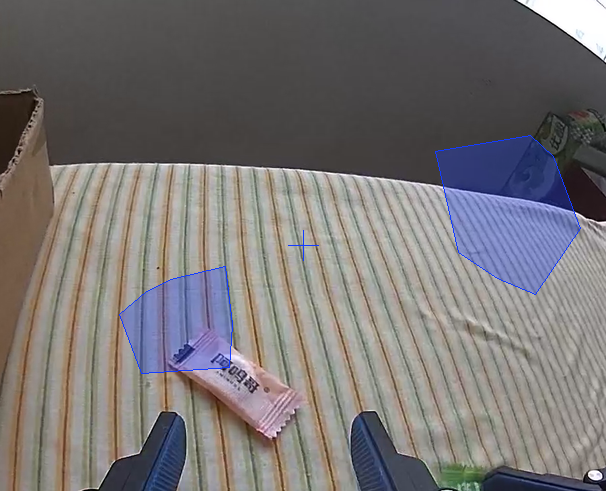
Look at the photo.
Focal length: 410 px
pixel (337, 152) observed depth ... 74 cm
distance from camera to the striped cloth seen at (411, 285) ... 21 cm
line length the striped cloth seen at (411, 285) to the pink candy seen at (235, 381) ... 11 cm
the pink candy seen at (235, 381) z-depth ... 14 cm
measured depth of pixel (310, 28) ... 57 cm
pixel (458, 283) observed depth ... 22 cm
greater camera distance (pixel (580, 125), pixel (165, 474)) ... pixel (580, 125)
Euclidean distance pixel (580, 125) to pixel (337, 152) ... 52 cm
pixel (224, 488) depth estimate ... 11 cm
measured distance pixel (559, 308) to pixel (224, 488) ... 23 cm
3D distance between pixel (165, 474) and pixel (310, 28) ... 62 cm
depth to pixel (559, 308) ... 24 cm
